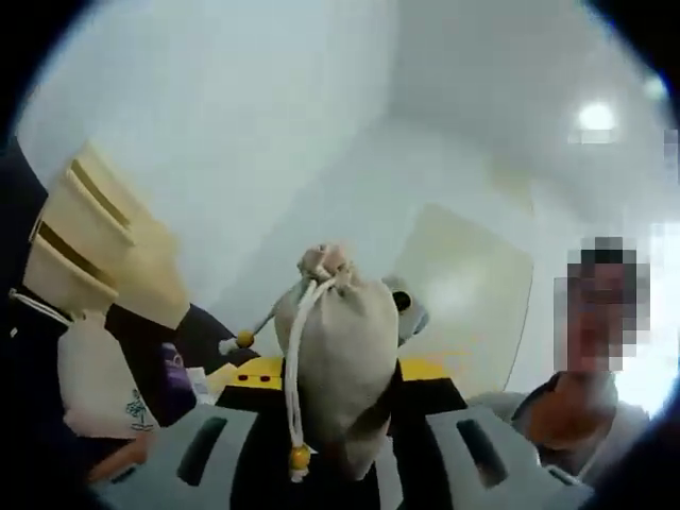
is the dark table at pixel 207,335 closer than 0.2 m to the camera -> No
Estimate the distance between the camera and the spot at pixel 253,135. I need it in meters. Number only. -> 0.573
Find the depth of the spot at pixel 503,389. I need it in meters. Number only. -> 0.562
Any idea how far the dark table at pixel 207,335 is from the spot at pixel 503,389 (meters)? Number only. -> 0.985
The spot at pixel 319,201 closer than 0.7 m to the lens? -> No
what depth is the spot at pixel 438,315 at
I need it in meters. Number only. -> 0.712
